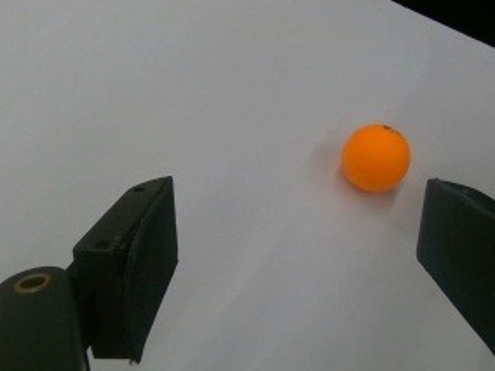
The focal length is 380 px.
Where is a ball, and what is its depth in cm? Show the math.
Position in the image: (375, 157)
Endpoints: (360, 188), (391, 127)
Apparent size = sqrt((391 - 360)**2 + (188 - 127)**2) = 68 px
Real size ~ 3.9 cm
Depth = focal length * real size / apparent size = 380 * 3.9 / 68 = 21.8 cm
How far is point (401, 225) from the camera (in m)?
0.23
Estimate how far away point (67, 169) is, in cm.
21.2
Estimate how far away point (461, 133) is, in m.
0.28
